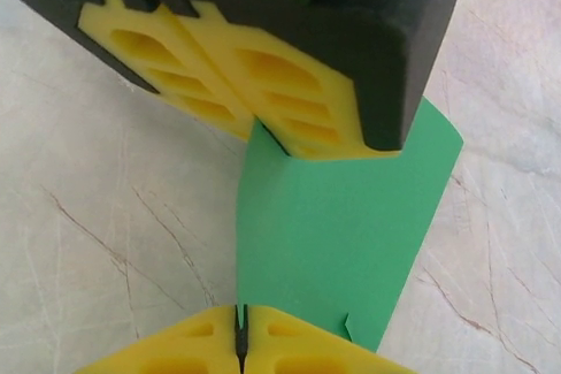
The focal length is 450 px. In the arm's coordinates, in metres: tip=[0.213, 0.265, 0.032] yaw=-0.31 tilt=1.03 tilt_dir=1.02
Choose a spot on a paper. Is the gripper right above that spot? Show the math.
Paper: at (332, 229)
Going straight down, the gripper lands at: (205, 349)
Offset right in the picture ~ 0.038 m
Offset up in the picture ~ 0.035 m
Picture right, in the arm's axes = (cos(yaw), sin(yaw)) = (cos(-0.31), sin(-0.31)) = (0.952, -0.305)
Picture up, in the arm's axes = (-sin(yaw), cos(yaw)) = (0.305, 0.952)
Move = offset right * picture right + offset up * picture up = 0.038 * (0.952, -0.305) + 0.035 * (0.305, 0.952) = (0.047, 0.022) m
Goal = tip + move = (0.213, 0.265) + (0.047, 0.022) = (0.260, 0.287) m
Distance to move = sqrt(0.047**2 + 0.022**2) = 0.052 m
Lined up (within 0.02 m)? 0.052 >= 0.02, so no
